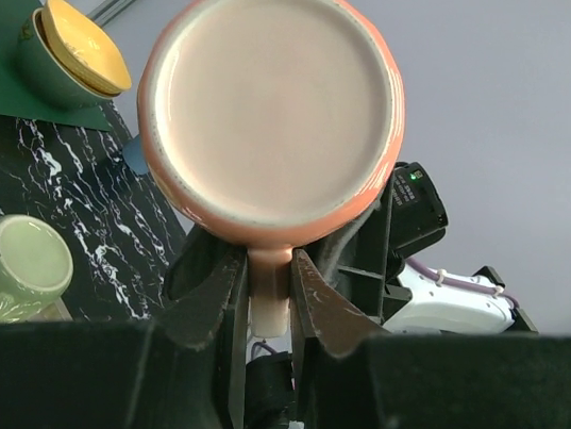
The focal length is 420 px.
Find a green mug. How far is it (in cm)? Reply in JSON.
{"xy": [10, 268], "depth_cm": 31.1}
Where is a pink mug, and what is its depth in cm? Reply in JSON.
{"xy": [271, 105], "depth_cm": 12.1}
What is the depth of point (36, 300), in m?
0.324
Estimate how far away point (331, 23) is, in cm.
12.3
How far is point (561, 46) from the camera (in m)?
0.699
